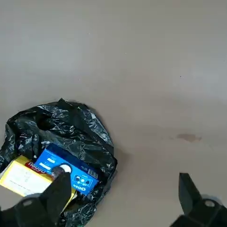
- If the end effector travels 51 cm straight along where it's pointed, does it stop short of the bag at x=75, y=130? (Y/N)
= N
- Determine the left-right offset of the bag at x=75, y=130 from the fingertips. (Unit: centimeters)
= 14.8 left
